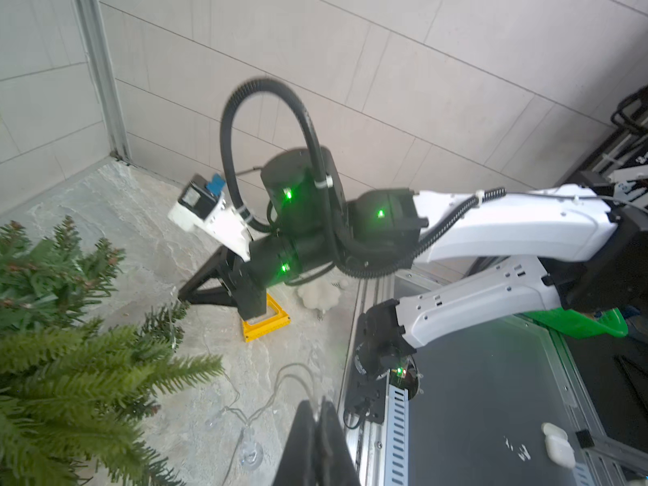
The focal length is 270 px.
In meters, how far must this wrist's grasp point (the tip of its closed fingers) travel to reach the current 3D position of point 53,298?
0.190

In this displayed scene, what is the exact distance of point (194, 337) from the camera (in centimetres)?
46.3

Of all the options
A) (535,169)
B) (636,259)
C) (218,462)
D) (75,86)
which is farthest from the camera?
(75,86)

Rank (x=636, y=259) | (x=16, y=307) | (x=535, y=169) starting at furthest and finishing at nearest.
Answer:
(x=535, y=169), (x=636, y=259), (x=16, y=307)

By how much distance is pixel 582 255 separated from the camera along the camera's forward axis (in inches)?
11.21

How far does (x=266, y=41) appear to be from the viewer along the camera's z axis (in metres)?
0.524

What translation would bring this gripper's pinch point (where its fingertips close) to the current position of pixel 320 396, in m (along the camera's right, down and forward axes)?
(-0.005, 0.197, 0.370)

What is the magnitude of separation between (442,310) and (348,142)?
1.236 ft

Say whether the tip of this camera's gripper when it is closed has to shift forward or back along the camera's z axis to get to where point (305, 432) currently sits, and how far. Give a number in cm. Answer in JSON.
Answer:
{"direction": "back", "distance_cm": 1.9}

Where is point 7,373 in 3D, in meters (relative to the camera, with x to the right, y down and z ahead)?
(-0.180, 0.069, 0.147)

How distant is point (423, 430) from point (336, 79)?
2.051 feet

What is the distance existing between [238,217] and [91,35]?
61.8 cm

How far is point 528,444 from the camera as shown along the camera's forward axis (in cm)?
51.5

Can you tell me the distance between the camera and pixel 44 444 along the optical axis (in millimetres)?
140

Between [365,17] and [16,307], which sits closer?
[16,307]

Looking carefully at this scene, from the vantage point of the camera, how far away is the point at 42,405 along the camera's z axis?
146 mm

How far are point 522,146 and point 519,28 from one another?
181mm

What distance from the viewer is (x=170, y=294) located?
0.500 meters

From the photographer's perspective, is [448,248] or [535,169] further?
[535,169]

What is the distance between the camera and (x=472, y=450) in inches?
18.72

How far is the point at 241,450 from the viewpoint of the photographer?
38.0cm

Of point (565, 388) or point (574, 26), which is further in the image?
point (565, 388)

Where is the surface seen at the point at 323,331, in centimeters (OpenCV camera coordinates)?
(-0.1, 17.1, 54.9)

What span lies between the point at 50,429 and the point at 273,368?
0.350 m

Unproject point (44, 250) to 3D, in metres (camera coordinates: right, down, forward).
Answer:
(-0.182, 0.004, 0.172)

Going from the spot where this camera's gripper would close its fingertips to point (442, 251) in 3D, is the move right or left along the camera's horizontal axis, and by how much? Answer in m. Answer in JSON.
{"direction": "right", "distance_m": 0.124}

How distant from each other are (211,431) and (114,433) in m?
0.278
